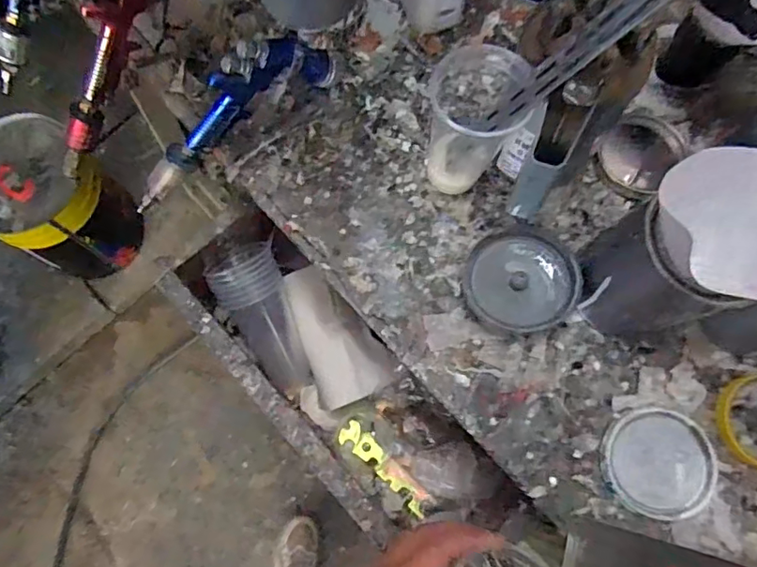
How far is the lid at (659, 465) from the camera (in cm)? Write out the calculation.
Edge pixels: (601, 465), (717, 465)
Actual size ≈ 10.5 cm
Size in pixels = 717 - 601 = 116 px
Focal length ≈ 540 px
Distance from the camera = focal length · actual size / size in pixels = 540 · 10.5 / 116 = 48.9 cm
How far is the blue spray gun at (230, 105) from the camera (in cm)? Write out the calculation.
Edge pixels: (141, 198), (335, 66)
Actual size ≈ 24.7 cm
Size in pixels = √((335 - 141)² + (198 - 66)²) = 235 px
Distance from the camera = focal length · actual size / size in pixels = 540 · 24.7 / 235 = 56.8 cm
